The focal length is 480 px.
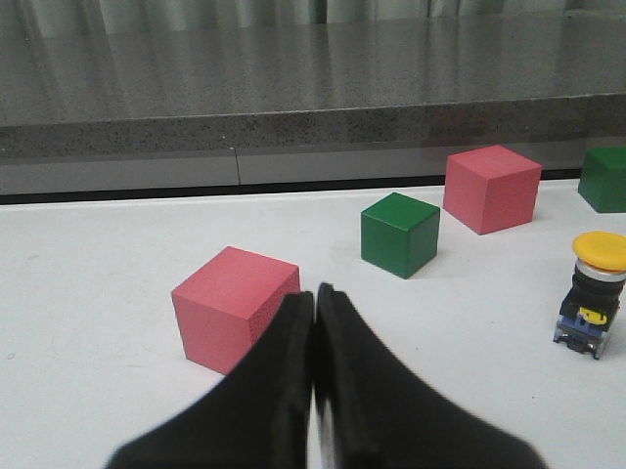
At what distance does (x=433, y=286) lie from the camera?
391 millimetres

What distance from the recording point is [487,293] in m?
0.381

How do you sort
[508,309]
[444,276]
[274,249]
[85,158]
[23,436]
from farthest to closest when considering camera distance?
1. [85,158]
2. [274,249]
3. [444,276]
4. [508,309]
5. [23,436]

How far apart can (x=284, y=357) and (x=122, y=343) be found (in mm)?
308

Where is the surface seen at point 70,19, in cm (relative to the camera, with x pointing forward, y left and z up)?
(110.1, 55.3, 44.1)

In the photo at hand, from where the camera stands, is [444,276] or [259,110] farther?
[259,110]

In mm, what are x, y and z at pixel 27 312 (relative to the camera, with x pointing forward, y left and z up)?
(392, 232, -81)

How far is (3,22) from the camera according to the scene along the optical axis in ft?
3.567

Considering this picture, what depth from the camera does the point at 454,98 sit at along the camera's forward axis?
1.682 feet

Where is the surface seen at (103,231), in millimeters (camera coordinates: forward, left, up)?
(499, 218, -19)

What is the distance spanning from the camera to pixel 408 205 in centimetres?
41.1

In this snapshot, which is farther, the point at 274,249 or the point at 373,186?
the point at 373,186

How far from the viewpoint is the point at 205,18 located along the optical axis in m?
1.098

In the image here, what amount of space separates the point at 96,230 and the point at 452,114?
390mm

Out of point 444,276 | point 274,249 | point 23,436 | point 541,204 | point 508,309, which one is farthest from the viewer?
point 541,204

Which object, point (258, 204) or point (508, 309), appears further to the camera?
point (258, 204)

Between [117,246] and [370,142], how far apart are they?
0.280 metres

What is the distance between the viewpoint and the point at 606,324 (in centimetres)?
30.2

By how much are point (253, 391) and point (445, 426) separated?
0.028 meters

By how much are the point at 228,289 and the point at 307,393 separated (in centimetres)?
22.7

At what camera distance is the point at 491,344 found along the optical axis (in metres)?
0.334

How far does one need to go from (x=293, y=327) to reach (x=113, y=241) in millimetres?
425

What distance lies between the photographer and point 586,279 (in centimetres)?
30.0
